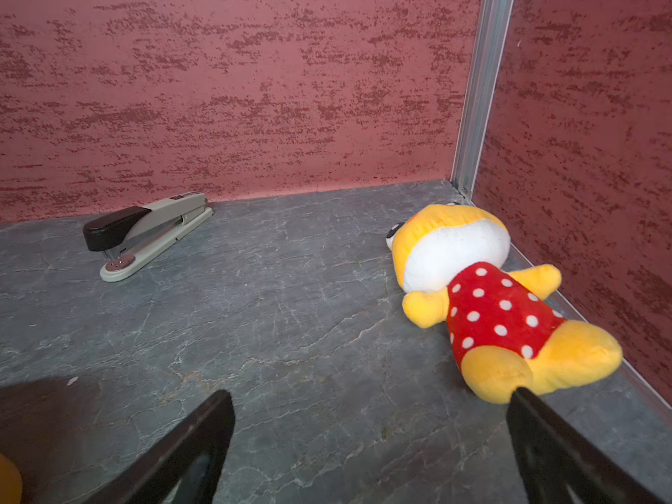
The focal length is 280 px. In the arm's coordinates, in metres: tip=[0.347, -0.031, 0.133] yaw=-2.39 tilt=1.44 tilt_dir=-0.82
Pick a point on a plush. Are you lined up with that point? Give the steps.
Plush: pixel (518, 345)
Going straight down, the gripper lands: below the picture
Error right in the picture ~ 0.097 m
Error up in the picture ~ 0.071 m
Picture right, in the arm's axes = (cos(yaw), sin(yaw)) = (cos(-2.39), sin(-2.39)) = (-0.731, -0.683)
Picture up, in the arm's axes = (-sin(yaw), cos(yaw)) = (0.683, -0.731)
Move = error right * picture right + error up * picture up = 0.097 * (-0.731, -0.683) + 0.071 * (0.683, -0.731) = (-0.022, -0.118) m
New position = tip + move = (0.347, -0.031) + (-0.022, -0.118) = (0.325, -0.149) m
Length of the move = sqrt((-0.022)**2 + (-0.118)**2) = 0.120 m
Lined up (within 0.02 m)? 0.120 >= 0.02, so no
